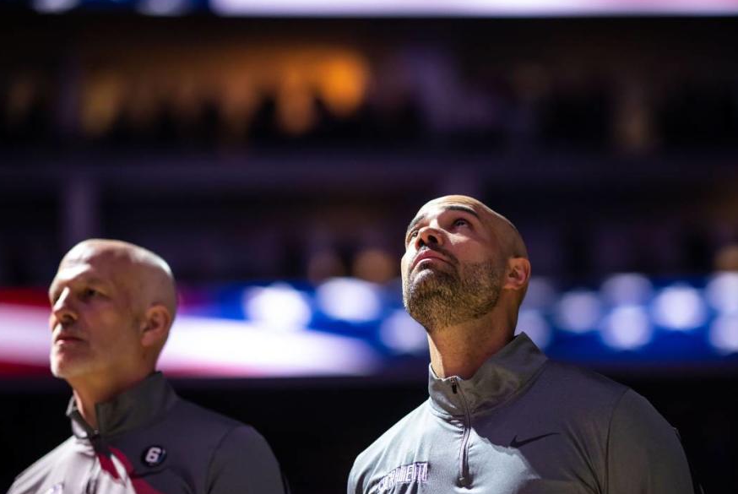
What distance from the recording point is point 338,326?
32.7ft

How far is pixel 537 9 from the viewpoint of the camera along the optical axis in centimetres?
1142

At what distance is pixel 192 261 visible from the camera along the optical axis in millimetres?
12268

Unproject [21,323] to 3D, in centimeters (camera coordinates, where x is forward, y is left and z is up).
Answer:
(966, 159, -35)

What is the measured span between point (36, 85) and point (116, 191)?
104 centimetres

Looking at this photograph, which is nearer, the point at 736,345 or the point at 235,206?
the point at 736,345

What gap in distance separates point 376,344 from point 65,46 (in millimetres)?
3324

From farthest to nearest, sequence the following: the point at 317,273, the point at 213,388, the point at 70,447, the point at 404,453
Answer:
the point at 317,273
the point at 213,388
the point at 70,447
the point at 404,453

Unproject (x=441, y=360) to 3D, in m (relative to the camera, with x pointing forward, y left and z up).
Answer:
(4.66, -0.16, -0.25)

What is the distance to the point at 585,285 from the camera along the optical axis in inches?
402

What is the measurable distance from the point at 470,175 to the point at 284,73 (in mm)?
2137

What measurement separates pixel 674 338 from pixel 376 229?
108 inches

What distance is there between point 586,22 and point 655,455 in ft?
30.8

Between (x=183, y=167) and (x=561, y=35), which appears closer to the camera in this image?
(x=183, y=167)

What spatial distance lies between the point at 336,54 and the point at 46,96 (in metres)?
1.79

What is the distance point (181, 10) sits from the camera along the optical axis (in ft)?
36.7

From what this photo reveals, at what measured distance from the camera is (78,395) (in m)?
5.42

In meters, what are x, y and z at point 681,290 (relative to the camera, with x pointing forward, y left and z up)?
(10.07, -1.49, -0.21)

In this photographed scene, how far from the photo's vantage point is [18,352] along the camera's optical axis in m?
9.53

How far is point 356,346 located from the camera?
32.3 ft

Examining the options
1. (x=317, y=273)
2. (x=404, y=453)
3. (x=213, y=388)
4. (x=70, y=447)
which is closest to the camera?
(x=404, y=453)

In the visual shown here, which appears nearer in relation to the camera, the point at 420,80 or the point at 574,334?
the point at 574,334

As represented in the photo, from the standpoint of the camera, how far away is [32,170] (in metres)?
11.1
